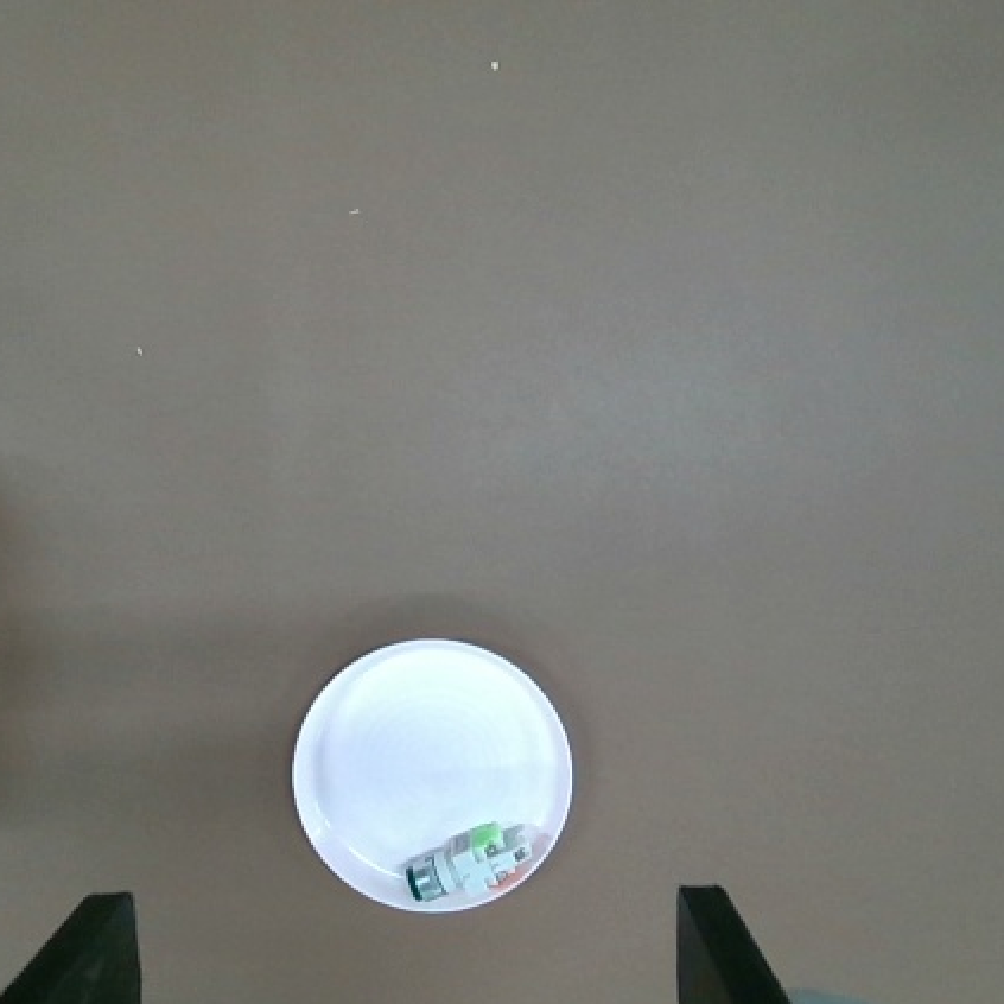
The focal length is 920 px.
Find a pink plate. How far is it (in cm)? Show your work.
Location: (418, 748)
Endpoints: (371, 652), (494, 898)
Size in pixels = √((494 - 371)² + (898 - 652)²) = 275 px
True size ≈ 18.0 cm
Depth = focal length · true size / size in pixels = 920 · 18.0 / 275 = 60.2 cm
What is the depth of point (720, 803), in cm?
62.2
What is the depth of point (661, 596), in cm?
61.1
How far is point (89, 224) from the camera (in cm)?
59.4
